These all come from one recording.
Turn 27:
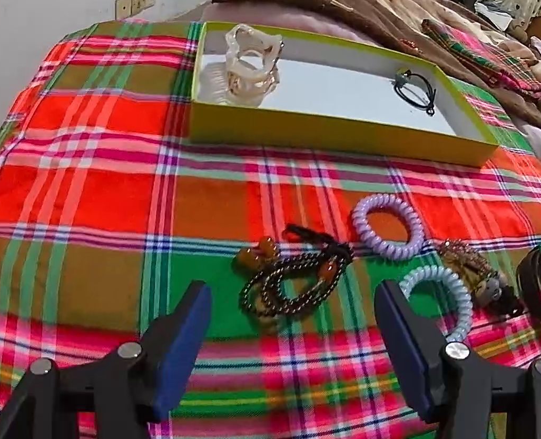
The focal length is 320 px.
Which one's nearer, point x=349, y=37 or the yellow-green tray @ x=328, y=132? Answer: The yellow-green tray @ x=328, y=132 is nearer.
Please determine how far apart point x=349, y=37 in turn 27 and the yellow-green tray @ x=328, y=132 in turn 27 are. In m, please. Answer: It's about 0.347 metres.
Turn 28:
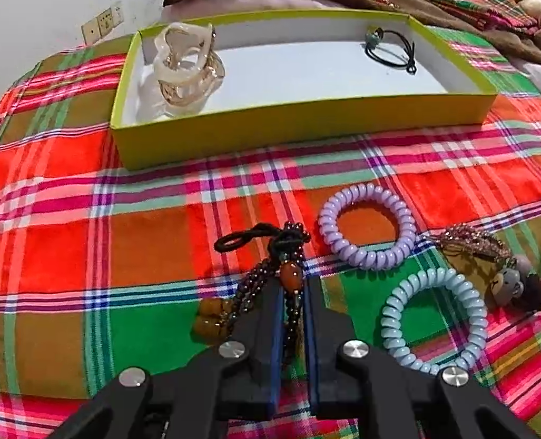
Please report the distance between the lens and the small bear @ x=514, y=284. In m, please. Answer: The camera is 0.126 metres from the small bear @ x=514, y=284.
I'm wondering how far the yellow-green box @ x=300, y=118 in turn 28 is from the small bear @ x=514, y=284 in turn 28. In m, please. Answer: Around 0.150 metres.
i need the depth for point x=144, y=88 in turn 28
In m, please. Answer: About 0.236 metres.
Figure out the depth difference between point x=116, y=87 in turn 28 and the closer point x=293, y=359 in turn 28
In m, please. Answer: Close to 0.109 metres.
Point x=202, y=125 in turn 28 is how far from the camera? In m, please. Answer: Looks like 0.169 metres.
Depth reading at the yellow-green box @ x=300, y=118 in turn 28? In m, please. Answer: 0.181 metres from the camera.
